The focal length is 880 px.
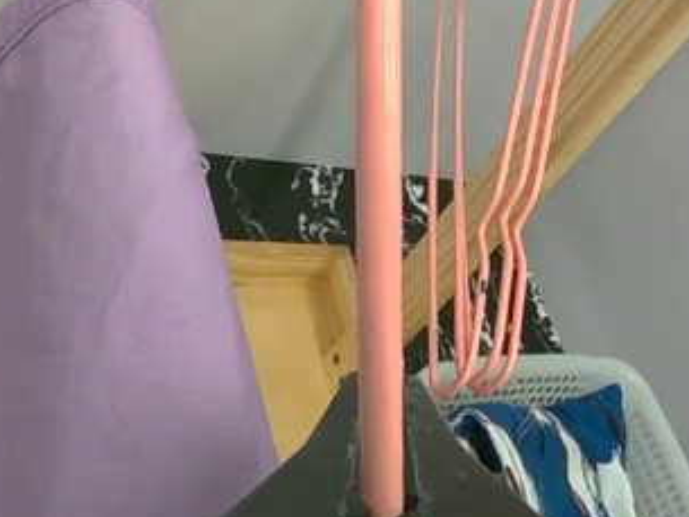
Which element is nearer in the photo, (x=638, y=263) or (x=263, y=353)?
(x=263, y=353)

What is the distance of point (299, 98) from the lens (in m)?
0.866

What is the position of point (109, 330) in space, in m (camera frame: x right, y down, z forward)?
(-0.042, 0.013, 0.162)

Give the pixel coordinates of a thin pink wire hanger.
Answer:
[382, 75]

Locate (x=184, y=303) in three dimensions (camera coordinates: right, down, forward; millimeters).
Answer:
(-29, 8, 165)

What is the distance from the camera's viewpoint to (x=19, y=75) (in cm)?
18.8

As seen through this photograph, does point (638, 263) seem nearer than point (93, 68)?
No

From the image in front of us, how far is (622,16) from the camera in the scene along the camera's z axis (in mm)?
494

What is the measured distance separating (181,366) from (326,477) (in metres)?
0.069

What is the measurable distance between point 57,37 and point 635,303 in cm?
80.9

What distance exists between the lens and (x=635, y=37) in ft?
1.584

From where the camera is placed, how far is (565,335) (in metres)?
0.967

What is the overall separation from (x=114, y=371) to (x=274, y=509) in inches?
3.12

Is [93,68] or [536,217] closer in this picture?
[93,68]

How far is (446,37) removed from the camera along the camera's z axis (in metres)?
0.835

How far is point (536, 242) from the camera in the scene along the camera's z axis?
103.7 cm

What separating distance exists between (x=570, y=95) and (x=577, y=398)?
36.6 cm

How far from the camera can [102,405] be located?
0.520 feet
